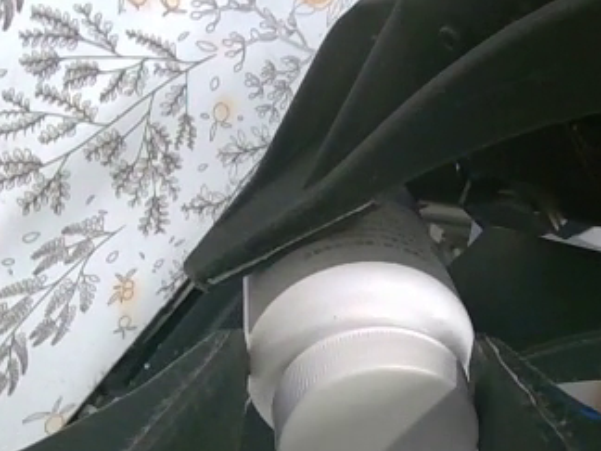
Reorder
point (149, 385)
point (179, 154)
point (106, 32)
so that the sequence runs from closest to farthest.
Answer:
point (149, 385)
point (106, 32)
point (179, 154)

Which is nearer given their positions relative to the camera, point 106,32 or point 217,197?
point 106,32

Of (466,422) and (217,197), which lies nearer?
(466,422)

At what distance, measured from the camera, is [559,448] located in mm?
83

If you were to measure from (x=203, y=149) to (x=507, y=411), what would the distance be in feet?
0.86

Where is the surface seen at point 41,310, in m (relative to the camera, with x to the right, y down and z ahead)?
(-0.106, 0.035, 0.307)

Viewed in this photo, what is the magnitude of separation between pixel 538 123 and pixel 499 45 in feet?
0.05

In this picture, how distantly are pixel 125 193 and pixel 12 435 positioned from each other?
110mm

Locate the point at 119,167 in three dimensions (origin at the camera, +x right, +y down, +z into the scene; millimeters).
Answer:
(-77, -24, 324)

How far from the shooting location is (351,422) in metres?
0.13

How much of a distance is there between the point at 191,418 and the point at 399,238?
7.0 cm

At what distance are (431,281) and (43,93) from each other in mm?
208

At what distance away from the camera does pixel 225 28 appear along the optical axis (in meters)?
0.35

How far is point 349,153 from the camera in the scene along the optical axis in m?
0.16

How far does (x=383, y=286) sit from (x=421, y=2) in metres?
0.06

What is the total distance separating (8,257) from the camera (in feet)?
0.97

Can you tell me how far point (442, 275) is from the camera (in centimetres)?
15.5

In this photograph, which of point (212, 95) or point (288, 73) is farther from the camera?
point (288, 73)

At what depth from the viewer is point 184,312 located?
357 mm

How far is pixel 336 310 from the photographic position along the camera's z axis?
14.0cm

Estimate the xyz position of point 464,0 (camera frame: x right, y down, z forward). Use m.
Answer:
(0.033, -0.045, 0.147)

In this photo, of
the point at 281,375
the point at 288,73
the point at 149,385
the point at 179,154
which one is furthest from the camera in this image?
the point at 288,73

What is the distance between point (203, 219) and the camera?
35.5 centimetres
